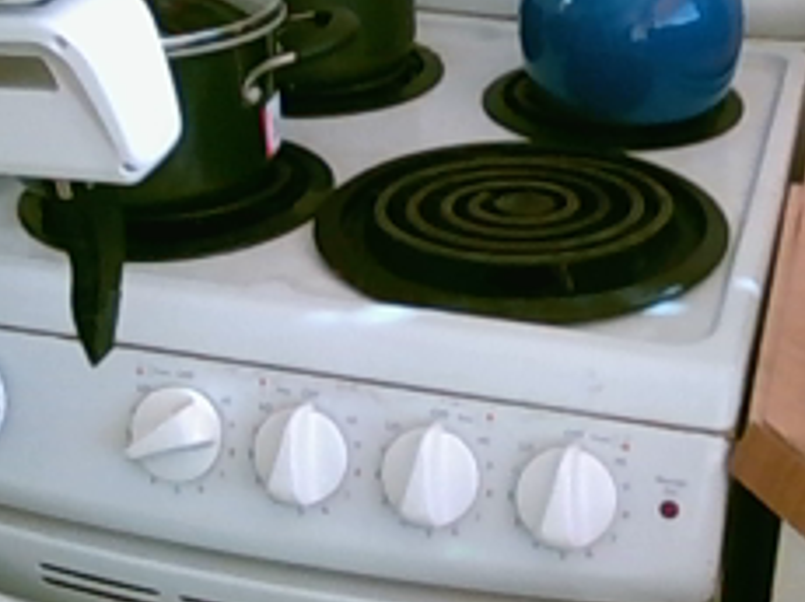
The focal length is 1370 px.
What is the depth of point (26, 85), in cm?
52.8
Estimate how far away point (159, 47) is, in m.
0.541
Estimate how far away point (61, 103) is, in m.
0.527
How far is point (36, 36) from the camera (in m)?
0.513
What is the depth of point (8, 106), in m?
0.535
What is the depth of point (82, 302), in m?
0.589
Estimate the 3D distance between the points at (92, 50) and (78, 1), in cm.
1.9
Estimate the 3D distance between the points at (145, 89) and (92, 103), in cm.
2.1
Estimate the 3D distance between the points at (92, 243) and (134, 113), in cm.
7.8
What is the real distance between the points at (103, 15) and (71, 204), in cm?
8.9
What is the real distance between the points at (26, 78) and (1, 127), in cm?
2.7
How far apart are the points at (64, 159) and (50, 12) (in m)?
0.066
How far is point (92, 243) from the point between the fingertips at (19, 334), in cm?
7.9
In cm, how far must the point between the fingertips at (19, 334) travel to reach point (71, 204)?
9.5
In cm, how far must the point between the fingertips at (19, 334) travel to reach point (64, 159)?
12.1
